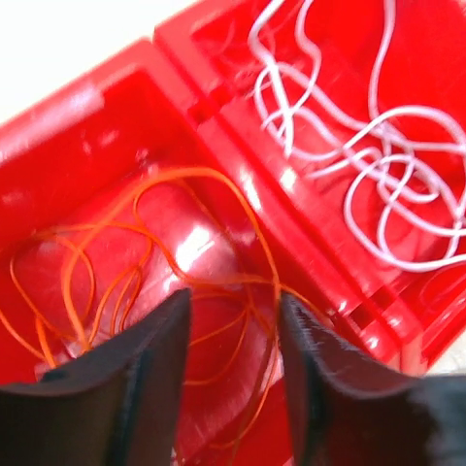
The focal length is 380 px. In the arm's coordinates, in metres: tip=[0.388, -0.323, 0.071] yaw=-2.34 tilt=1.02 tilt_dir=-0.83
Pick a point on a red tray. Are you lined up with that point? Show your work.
Red tray: at (453, 62)
Going straight down, the gripper lands at: (226, 300)
Error right in the picture ≈ 0.099 m
Error up in the picture ≈ 0.107 m
Picture right, in the arm's axes = (cos(yaw), sin(yaw)) = (cos(-2.34), sin(-2.34)) = (-0.696, -0.718)
Picture up, in the arm's axes = (-sin(yaw), cos(yaw)) = (0.718, -0.696)
Move = error right · picture right + error up · picture up = 0.099 · (-0.696, -0.718) + 0.107 · (0.718, -0.696) = (0.008, -0.146) m
Target = tip + move = (0.388, -0.323) + (0.008, -0.146) = (0.396, -0.469) m
Distance to move = √(0.008² + (-0.146)²) = 0.146 m
Lined up (within 0.02 m)? 0.146 ≥ 0.02, so no
